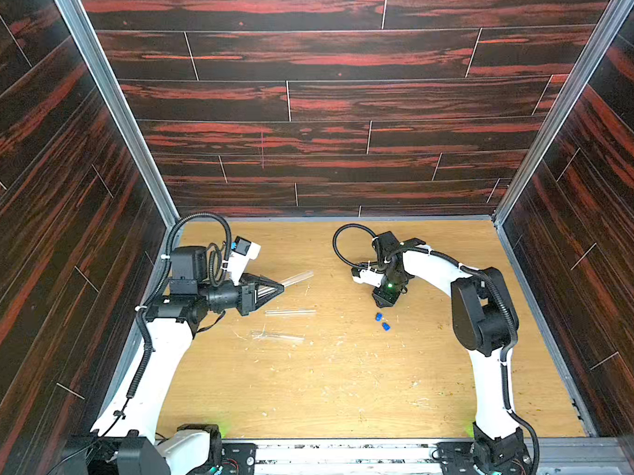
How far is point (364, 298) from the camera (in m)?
1.012
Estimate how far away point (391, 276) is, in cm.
84.9
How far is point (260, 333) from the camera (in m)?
0.943
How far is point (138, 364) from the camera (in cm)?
47.3
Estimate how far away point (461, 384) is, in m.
0.859
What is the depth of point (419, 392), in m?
0.856
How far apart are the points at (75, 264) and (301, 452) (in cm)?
66.9
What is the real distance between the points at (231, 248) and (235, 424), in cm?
43.8
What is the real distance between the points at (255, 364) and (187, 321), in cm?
40.1
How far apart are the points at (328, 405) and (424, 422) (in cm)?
23.0
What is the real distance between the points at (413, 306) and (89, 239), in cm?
86.8
